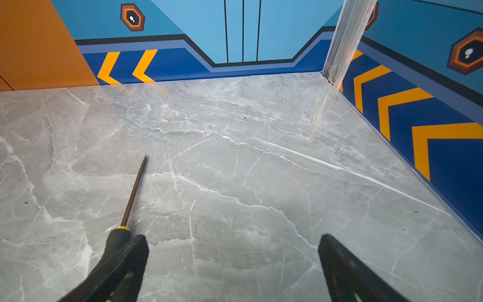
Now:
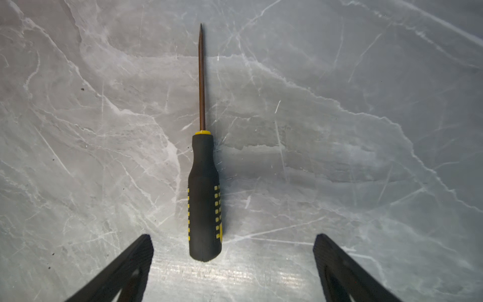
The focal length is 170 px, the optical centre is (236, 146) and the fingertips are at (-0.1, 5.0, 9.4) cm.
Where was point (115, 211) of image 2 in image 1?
out of view
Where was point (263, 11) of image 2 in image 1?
[189, 148]
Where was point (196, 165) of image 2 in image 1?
[102, 262]
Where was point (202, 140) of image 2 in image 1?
[117, 236]
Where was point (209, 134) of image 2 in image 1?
[127, 229]
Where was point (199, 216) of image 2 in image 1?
out of view
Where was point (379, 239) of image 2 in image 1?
out of view
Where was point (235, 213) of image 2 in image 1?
out of view
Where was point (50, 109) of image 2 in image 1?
out of view
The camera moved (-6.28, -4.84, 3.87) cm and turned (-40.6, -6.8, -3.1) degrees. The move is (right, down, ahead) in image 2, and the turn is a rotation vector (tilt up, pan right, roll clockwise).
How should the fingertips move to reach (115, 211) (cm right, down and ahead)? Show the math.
Match in image 1: out of view, so can't triangulate
Depth by eye ≈ 16.4 cm
Right of the camera ≈ -11.8 cm
Down from the camera ≈ 5.9 cm
From the fingertips = (right, down, depth) - fingertips = (-11.8, 5.9, 16.4) - (-0.1, 5.0, 9.4) = (-11.7, 0.9, 7.0) cm
Would the fingertips close on that exact spot? no
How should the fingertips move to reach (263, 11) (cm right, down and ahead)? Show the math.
Match in image 1: (189, 148)
Lens distortion: small
Corrected for the turn = (189, 148) rotated by (40.6, 6.8, 3.1) degrees = (204, 3)
Shift in x = 204 - 263 = -59 px
Pixels from centre = 204 - 236 = -32 px
Depth = (focal length * move right - pixels from centre * move ahead) / shift = (170 * (-6.28) - (-32) * 3.87) / (-59) = (-1067.6 - (-123.84)) / (-59) = -943.76 / (-59) = 16.0 cm
Right of the camera ≈ 2.6 cm
Down from the camera ≈ -11.9 cm
From the fingertips = (right, down, depth) - fingertips = (2.6, -11.9, 16.0) - (-0.1, 5.0, 9.4) = (2.7, -16.9, 6.6) cm
Would the fingertips close on that exact spot? no
